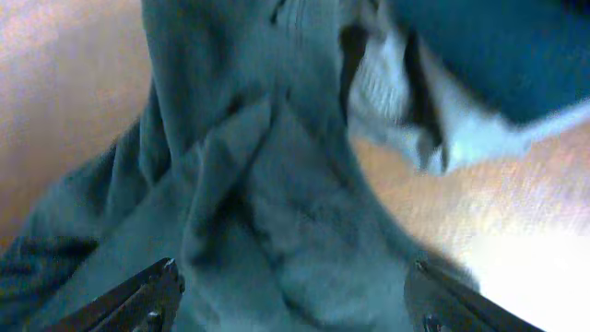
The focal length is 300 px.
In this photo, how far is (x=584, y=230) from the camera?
0.453 ft

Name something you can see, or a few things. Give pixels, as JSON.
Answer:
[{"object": "green cloth", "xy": [267, 184]}]

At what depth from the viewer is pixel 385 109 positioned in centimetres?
14.2

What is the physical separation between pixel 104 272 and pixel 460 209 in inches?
8.14

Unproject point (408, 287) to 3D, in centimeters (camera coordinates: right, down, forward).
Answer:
(3.6, 3.8, 9.3)

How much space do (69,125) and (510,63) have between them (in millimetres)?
272

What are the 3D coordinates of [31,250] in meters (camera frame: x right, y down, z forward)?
(-0.176, 0.058, 0.200)

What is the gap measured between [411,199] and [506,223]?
0.045m

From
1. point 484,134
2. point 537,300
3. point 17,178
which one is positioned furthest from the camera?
point 17,178

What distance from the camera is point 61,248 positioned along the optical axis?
19.5 centimetres

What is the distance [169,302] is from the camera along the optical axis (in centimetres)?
8.7

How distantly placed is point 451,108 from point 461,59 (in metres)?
0.021

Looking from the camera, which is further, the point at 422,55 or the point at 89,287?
the point at 89,287

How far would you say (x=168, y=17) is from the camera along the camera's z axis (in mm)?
163

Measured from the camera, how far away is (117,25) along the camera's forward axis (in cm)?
21.8

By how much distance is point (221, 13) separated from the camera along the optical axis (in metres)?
0.168

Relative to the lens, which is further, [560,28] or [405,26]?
[405,26]

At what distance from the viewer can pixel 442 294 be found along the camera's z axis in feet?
0.238
